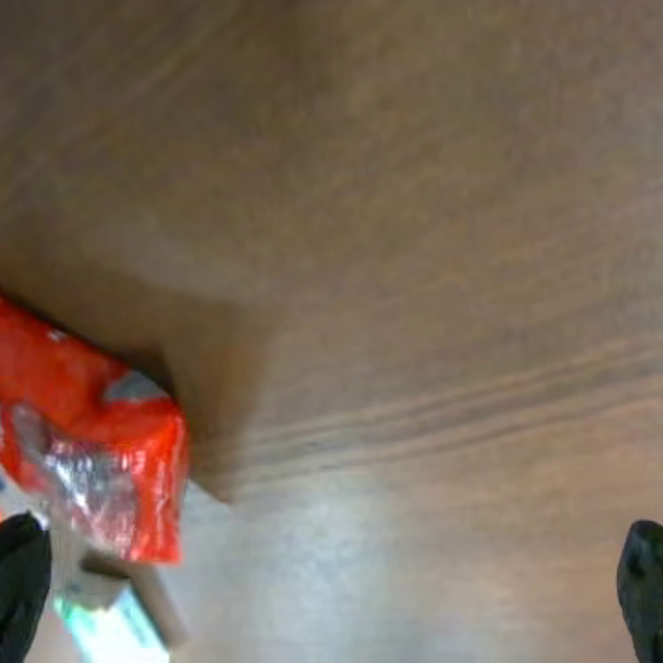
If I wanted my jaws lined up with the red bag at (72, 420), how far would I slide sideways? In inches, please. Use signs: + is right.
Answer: -4.8
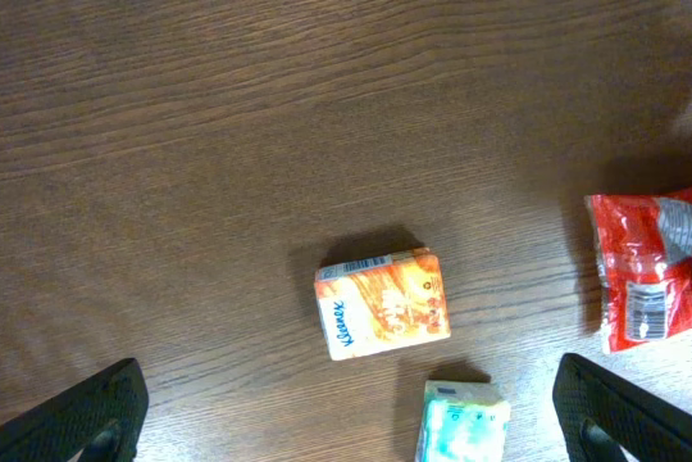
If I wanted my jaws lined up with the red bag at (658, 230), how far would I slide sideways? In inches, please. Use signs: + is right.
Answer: 6.9
